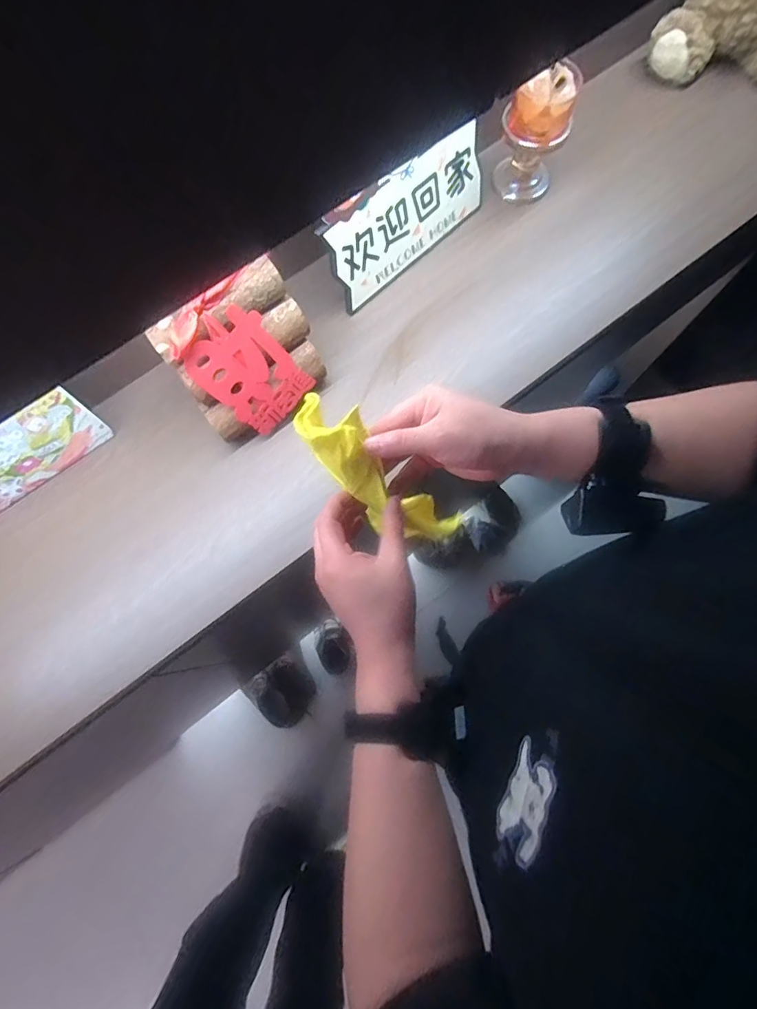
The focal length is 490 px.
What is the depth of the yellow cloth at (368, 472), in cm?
43.6
